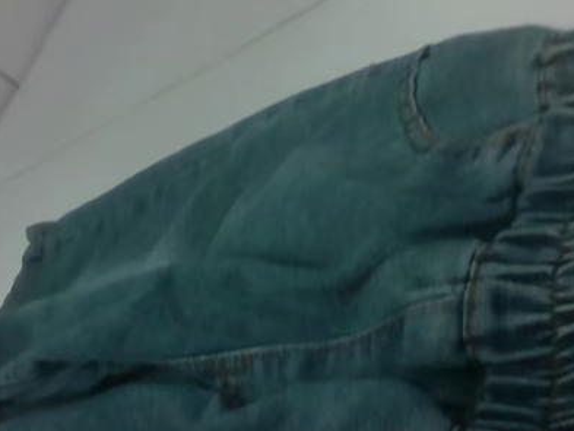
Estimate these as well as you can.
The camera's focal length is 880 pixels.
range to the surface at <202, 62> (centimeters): 65.7
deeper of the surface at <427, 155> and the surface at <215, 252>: surface at <215, 252>
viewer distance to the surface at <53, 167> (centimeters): 77.9
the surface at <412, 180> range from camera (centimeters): 33.4
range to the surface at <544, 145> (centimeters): 30.0
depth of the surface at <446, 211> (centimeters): 31.0
